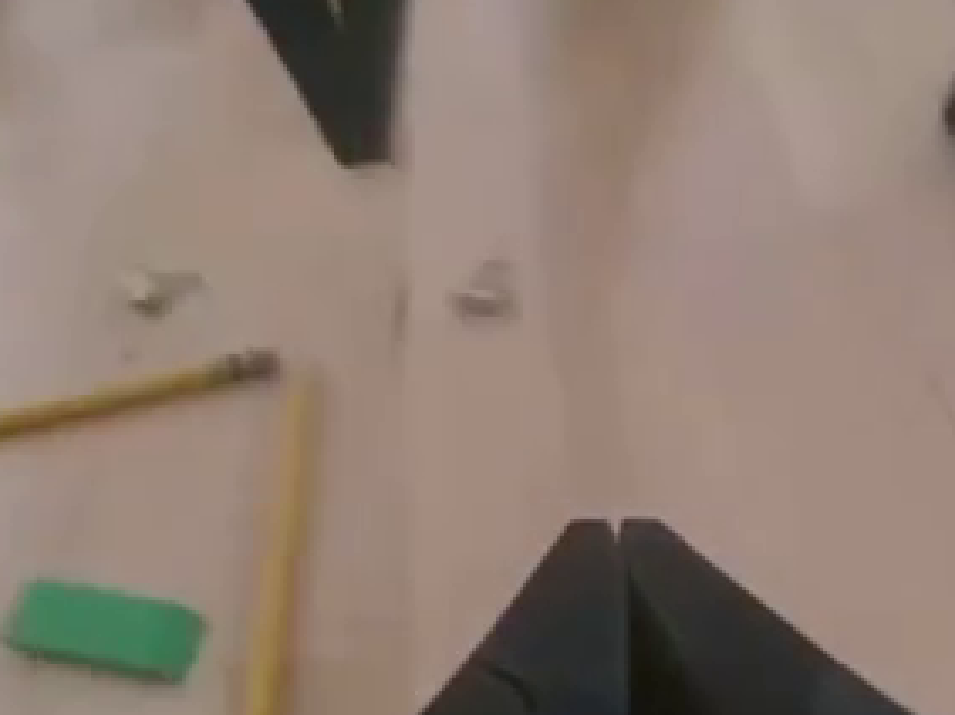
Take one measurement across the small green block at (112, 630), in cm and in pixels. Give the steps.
Real span: about 5.1 cm
Opposite edges: (15, 612), (197, 647)
Apparent span = sqrt((197 - 15)^2 + (647 - 612)^2) = 185 px
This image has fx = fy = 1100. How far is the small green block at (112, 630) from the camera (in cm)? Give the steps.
Depth = focal length * real span / apparent span = 1100 * 5.1 / 185 = 30.3 cm
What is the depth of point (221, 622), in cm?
29.2
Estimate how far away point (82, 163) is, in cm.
42.4
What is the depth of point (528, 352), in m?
0.350
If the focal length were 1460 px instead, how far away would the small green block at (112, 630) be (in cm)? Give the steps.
Depth = focal length * real span / apparent span = 1460 * 5.1 / 185 = 40.2 cm
